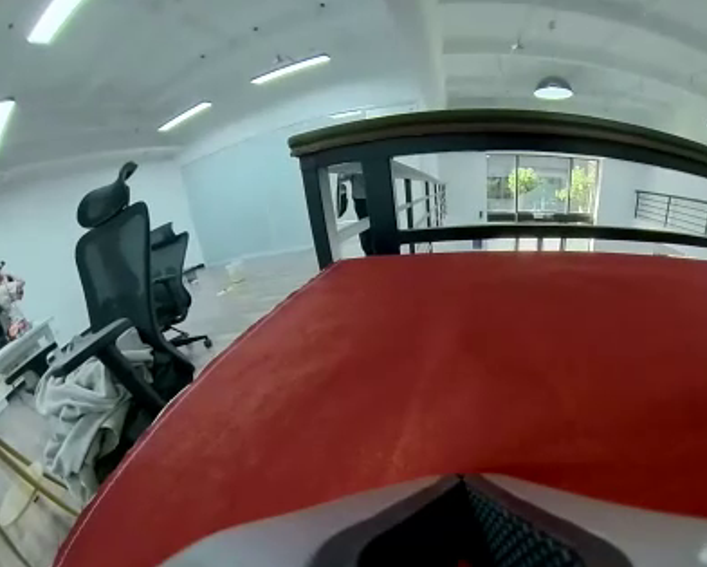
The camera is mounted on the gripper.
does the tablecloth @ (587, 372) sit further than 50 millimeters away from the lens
Yes.
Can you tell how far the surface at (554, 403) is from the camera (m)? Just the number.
0.110
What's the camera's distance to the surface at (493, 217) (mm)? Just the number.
7173
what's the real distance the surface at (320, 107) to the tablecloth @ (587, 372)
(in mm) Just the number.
6069
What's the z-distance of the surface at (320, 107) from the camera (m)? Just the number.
5.110
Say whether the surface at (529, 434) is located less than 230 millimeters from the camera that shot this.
Yes.
